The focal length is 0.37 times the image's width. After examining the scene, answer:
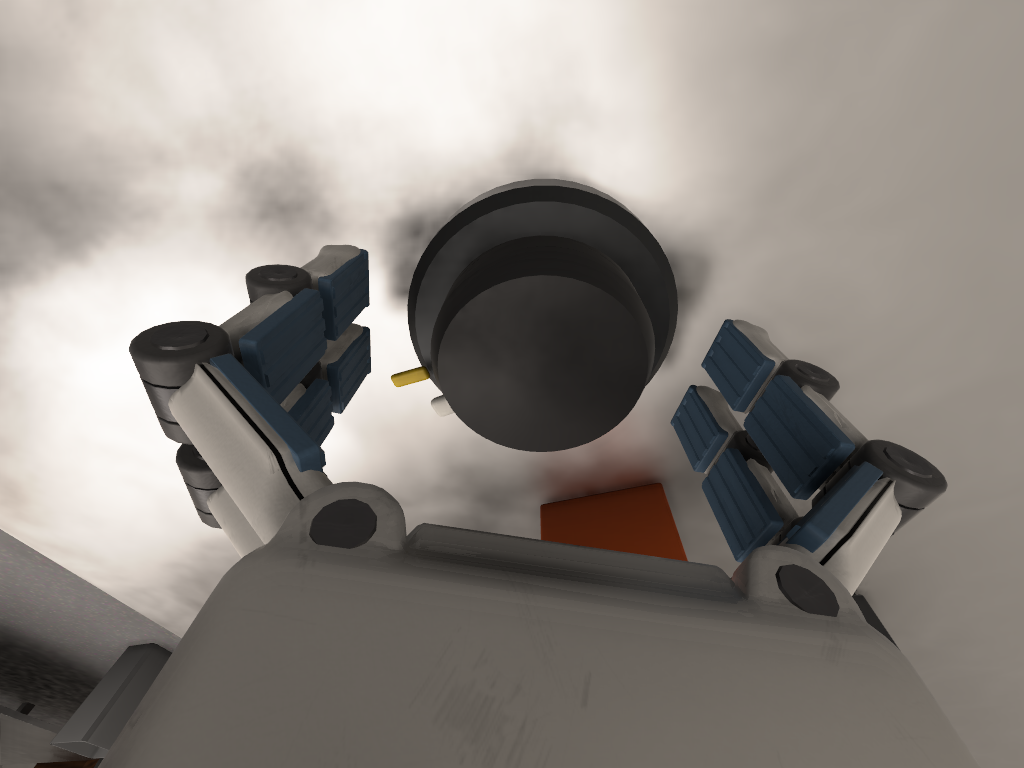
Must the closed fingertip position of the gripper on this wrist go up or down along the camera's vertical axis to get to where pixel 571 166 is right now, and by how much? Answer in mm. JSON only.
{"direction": "up", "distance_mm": 60}

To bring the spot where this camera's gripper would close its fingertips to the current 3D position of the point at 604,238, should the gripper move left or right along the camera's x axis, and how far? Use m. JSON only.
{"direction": "right", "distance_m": 0.021}

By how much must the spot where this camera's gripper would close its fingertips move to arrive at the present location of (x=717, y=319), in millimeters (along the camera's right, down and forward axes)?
(76, -13, 20)

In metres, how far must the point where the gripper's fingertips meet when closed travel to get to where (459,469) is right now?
0.106

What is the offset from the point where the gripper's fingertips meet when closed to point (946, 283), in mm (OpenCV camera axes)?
(157, -24, 8)

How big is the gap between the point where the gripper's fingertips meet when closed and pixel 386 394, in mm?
88

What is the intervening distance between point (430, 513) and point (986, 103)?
0.932ft

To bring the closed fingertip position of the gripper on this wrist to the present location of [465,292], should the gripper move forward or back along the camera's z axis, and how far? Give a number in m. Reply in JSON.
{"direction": "back", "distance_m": 0.027}

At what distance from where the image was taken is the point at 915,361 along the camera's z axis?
0.175 meters

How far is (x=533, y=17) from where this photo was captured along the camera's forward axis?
0.385ft

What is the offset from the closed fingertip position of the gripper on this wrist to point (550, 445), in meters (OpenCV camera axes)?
(0.005, 0.037, 0.001)

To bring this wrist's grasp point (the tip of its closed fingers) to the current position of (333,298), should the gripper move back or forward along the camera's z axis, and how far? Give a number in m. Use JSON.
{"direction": "back", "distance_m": 0.037}

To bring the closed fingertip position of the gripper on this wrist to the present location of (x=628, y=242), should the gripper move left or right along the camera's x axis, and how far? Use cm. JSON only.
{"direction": "right", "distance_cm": 2.9}

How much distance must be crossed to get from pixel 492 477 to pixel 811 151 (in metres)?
0.194

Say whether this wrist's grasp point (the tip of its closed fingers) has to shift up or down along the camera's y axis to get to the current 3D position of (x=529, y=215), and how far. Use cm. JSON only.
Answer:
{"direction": "up", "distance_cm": 4.0}

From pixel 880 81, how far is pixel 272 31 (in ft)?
0.601

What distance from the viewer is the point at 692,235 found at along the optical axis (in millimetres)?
150

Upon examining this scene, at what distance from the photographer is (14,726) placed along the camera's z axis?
2.427m

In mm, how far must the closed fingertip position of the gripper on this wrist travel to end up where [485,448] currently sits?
86

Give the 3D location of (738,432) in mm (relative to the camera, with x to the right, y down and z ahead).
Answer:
(74, 16, 133)
